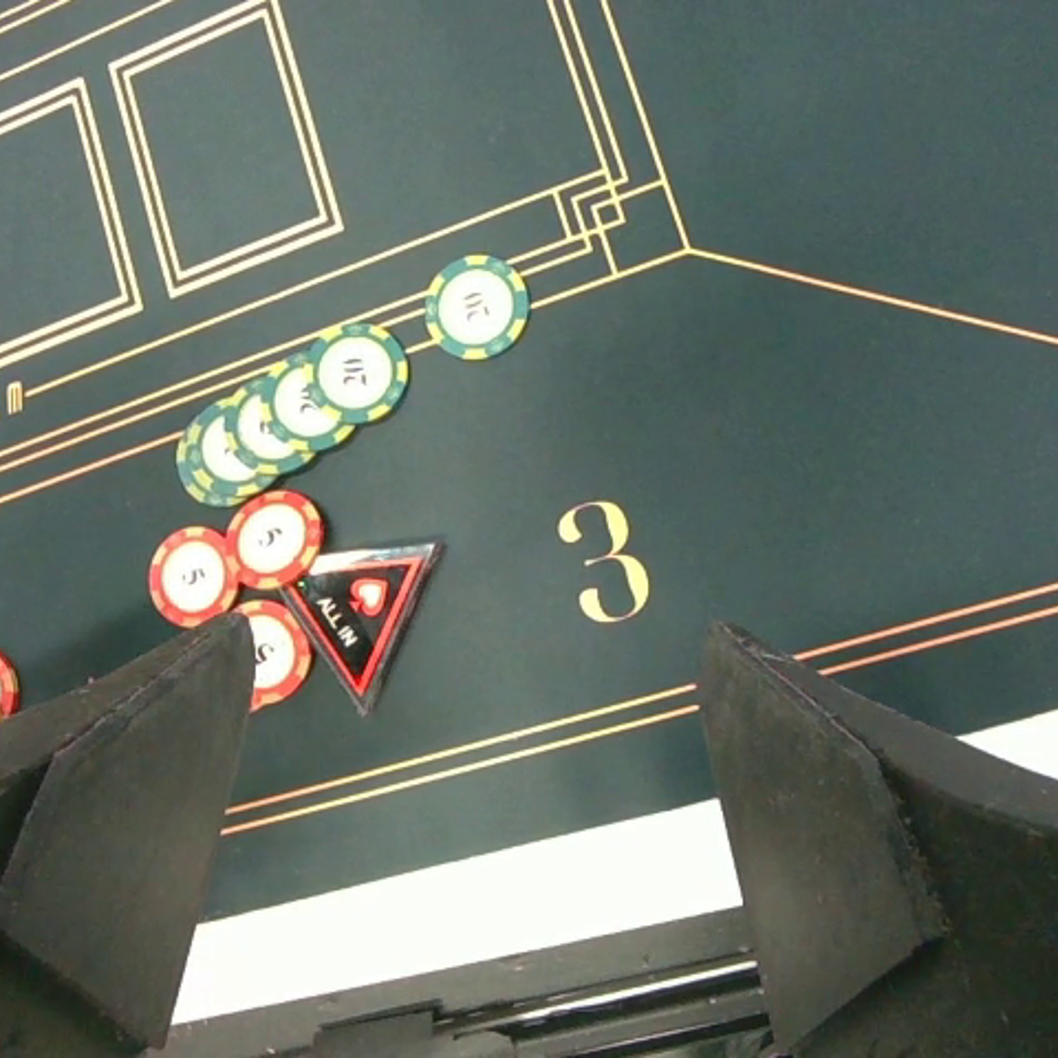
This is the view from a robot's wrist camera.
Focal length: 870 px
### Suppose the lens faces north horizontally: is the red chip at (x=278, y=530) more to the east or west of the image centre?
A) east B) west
B

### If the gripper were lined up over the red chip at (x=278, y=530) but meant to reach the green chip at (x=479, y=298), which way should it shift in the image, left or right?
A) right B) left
A

